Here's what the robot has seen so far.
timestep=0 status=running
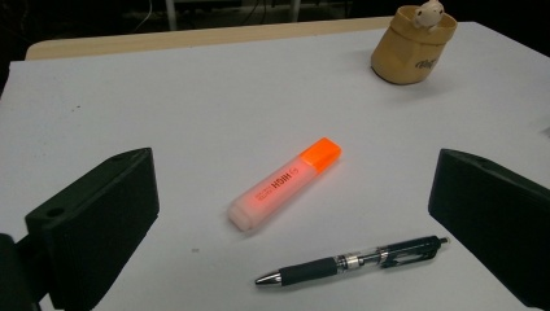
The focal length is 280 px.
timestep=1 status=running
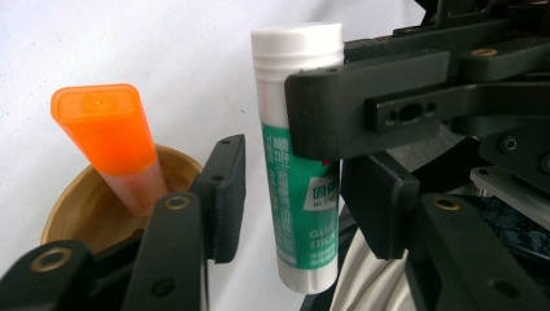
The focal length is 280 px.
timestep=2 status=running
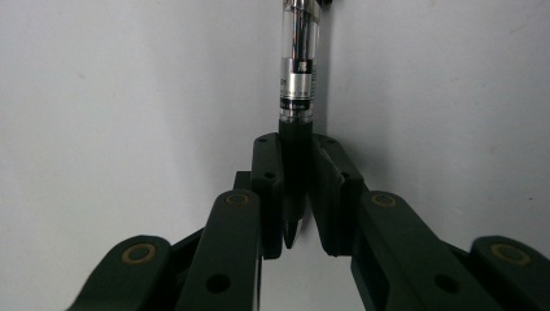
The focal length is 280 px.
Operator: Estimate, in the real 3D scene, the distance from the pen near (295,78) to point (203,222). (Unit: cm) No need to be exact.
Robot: 9 cm.
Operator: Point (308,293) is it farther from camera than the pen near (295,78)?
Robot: Yes.
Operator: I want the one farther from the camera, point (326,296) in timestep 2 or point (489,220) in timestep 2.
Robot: Point (326,296) in timestep 2.
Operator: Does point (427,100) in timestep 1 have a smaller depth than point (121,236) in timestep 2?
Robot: Yes.
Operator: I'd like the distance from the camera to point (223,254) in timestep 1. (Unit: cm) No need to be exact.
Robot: 8 cm.
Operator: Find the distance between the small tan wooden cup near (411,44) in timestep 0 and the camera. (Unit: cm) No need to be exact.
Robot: 34 cm.
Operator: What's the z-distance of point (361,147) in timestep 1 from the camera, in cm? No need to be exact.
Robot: 7 cm.
